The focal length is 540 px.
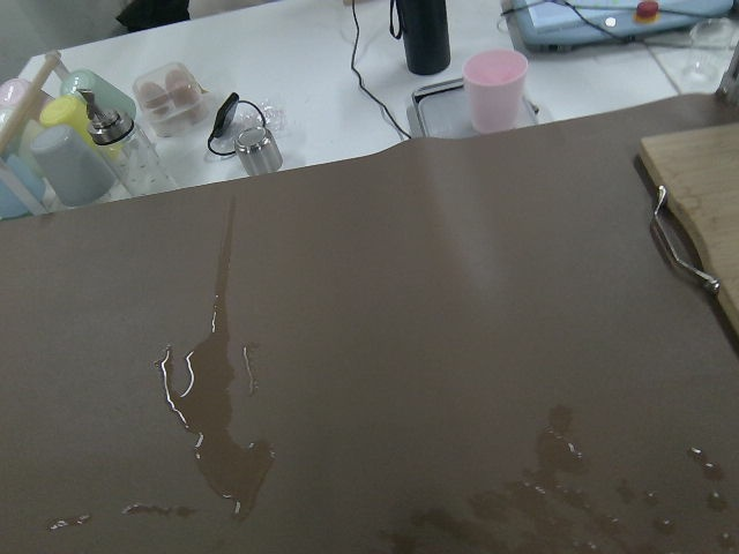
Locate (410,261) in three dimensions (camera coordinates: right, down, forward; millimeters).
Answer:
(38, -17, 502)

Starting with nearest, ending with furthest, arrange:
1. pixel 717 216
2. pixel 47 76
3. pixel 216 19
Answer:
pixel 717 216 < pixel 47 76 < pixel 216 19

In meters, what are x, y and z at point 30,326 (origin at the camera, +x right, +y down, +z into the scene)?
(-0.348, 0.047, 0.548)

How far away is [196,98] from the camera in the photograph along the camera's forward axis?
887 millimetres

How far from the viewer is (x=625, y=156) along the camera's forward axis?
0.527m

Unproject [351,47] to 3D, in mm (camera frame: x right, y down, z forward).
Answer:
(-33, -413, 954)

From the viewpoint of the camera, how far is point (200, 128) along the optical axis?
0.890 m

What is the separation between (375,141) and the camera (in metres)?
0.778

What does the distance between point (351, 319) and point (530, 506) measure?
0.206 metres

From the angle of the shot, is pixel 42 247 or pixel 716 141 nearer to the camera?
pixel 716 141

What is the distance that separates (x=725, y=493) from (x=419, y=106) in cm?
58.1

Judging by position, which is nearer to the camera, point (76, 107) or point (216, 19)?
point (76, 107)

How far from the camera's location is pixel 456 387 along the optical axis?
419 millimetres

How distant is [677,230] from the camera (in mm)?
461

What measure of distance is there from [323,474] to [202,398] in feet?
0.430

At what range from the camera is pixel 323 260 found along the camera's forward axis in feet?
1.715

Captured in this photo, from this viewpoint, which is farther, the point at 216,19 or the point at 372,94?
the point at 216,19

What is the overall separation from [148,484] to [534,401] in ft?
1.000

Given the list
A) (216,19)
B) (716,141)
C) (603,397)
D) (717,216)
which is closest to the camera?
(603,397)

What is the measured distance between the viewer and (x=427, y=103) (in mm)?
754

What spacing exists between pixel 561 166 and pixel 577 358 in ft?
0.703

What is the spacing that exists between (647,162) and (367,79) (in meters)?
0.511

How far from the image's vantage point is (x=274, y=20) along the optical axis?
3.542 feet
